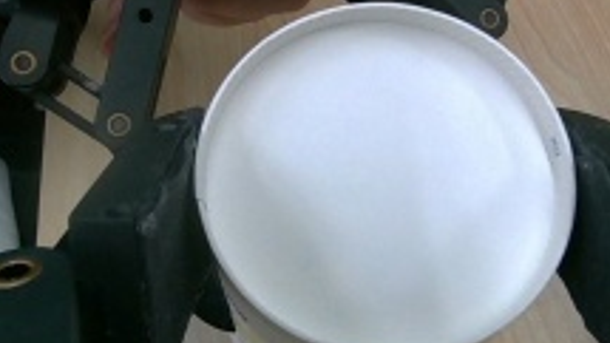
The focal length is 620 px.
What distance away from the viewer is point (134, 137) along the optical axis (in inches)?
3.55

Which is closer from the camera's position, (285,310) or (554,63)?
(285,310)

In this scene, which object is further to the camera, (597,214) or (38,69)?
(38,69)

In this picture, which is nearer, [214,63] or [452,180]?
[452,180]

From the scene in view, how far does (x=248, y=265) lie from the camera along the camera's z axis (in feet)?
0.274

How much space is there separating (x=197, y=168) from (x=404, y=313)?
0.110ft

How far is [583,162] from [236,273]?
50mm

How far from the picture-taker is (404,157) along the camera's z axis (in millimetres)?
88

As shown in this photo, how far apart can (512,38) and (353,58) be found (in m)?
0.216

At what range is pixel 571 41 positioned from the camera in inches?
10.82

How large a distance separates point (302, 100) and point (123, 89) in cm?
5.8

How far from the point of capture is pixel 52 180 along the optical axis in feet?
1.023

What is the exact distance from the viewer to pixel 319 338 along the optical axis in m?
0.080

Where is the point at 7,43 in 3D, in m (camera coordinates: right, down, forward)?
(-0.063, -0.027, 0.130)

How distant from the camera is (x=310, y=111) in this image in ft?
0.298

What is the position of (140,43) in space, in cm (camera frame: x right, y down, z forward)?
(-3.6, -2.8, 13.4)

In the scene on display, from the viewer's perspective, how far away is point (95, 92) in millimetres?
137

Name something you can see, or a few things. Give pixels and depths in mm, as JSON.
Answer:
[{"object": "cup", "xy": [384, 194], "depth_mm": 86}]
